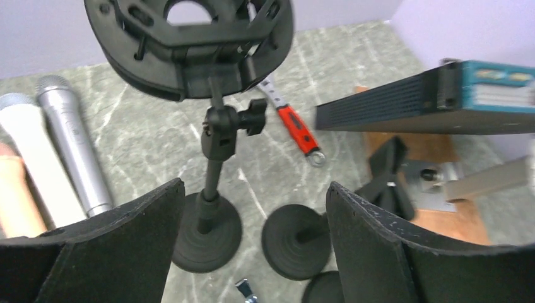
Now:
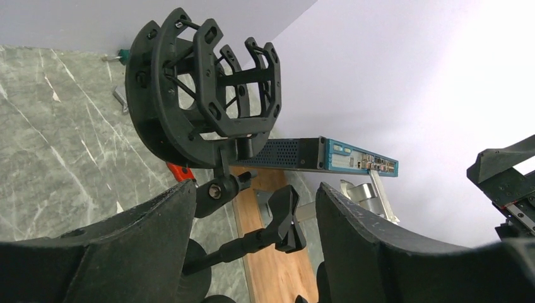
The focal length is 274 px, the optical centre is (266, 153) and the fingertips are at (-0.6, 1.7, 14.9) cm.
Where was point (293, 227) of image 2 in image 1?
[394, 190]
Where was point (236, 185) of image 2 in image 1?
[228, 117]
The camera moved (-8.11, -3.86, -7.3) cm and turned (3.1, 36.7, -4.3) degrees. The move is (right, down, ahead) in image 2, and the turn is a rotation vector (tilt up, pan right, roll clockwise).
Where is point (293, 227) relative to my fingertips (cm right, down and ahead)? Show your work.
In image 1: (394, 190)
Lens distortion: small
Without the rotation = (394, 190) rotated by (-3.1, -36.7, 4.3) degrees = (206, 205)
Parallax in x = 206 - 293 = -87 px
Pixels from centre = 206 - 266 = -60 px
Depth = (focal length * move right - pixels from centre * move ahead) / parallax = (274 * (-8.11) - (-60) * (-7.3)) / (-87) = (-2222.14 - 438) / (-87) = -2660.14 / (-87) = 30.6 cm
Right of the camera = (x - centre x) * depth / focal length = (293 - 266) * 30.6 / 274 = 3.0 cm
Down from the camera = (y - centre y) * depth / focal length = (227 - 153) * 30.6 / 274 = 8.3 cm
Offset = (right, down, depth) - fingertips = (3.0, 8.3, 30.6) - (-0.6, 1.7, 14.9) = (3.6, 6.6, 15.7) cm
Between the fingers? no
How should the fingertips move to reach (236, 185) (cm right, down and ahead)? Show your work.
In image 1: (228, 117)
Lens distortion: small
Without the rotation = (228, 117) rotated by (-3.1, -36.7, 4.3) degrees = (1, 109)
Parallax in x = 1 - 236 = -235 px
Pixels from centre = 1 - 266 = -265 px
Depth = (focal length * move right - pixels from centre * move ahead) / parallax = (274 * (-8.11) - (-265) * (-7.3)) / (-235) = (-2222.14 - 1934.5) / (-235) = -4156.64 / (-235) = 17.7 cm
Right of the camera = (x - centre x) * depth / focal length = (236 - 266) * 17.7 / 274 = -1.9 cm
Down from the camera = (y - centre y) * depth / focal length = (185 - 153) * 17.7 / 274 = 2.1 cm
Offset = (right, down, depth) - fingertips = (-1.9, 2.1, 17.7) - (-0.6, 1.7, 14.9) = (-1.3, 0.4, 2.8) cm
Between the fingers? no
